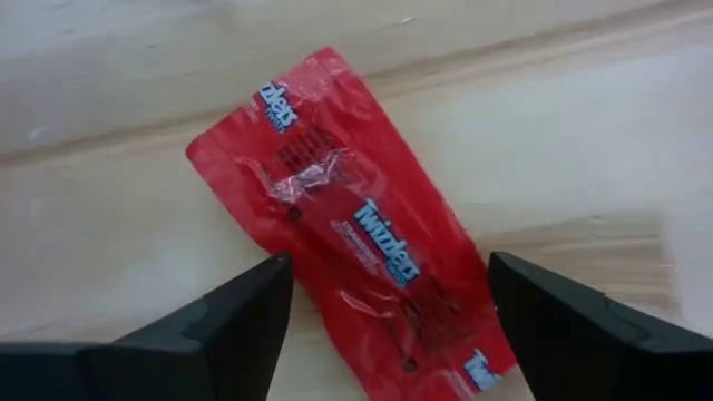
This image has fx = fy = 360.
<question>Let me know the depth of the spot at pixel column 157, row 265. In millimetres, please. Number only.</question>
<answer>117</answer>
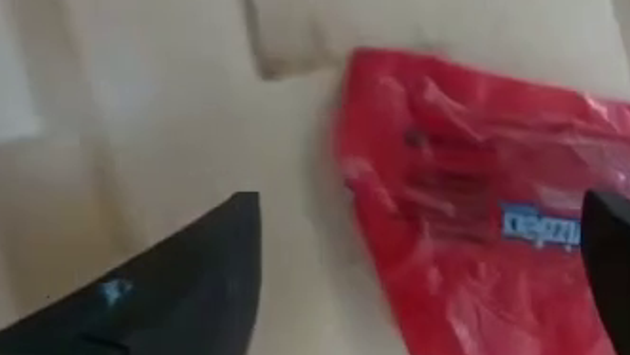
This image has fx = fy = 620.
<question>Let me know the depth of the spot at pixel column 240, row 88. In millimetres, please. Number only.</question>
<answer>132</answer>
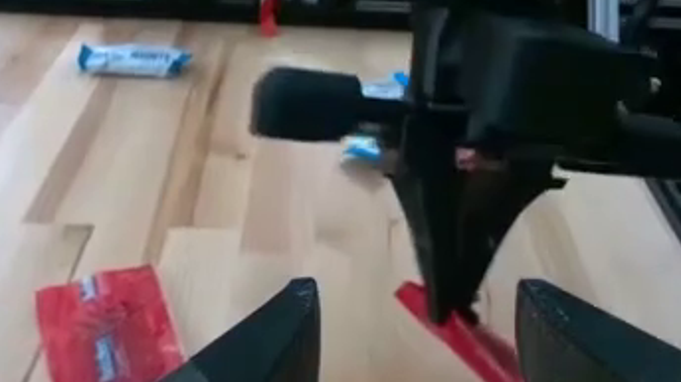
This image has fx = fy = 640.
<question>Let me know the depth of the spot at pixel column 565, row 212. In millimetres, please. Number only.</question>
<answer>415</answer>
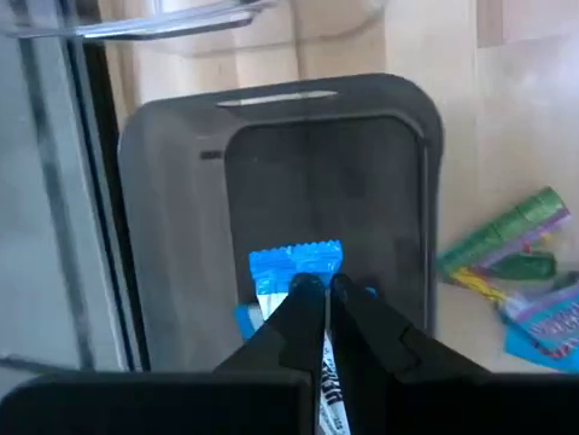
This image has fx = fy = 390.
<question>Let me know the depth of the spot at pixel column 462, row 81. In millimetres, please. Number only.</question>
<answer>197</answer>
